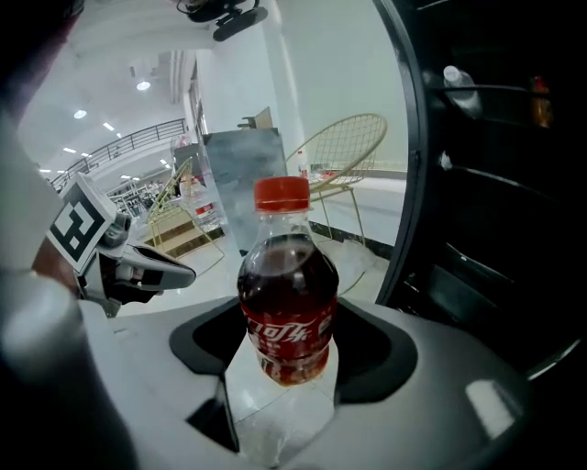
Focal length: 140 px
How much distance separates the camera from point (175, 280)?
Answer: 5 inches
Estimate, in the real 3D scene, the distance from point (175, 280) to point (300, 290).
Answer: 6 inches
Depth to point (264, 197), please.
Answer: 3 inches
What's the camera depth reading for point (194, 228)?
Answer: 53 inches
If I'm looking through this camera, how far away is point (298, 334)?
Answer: 3 inches
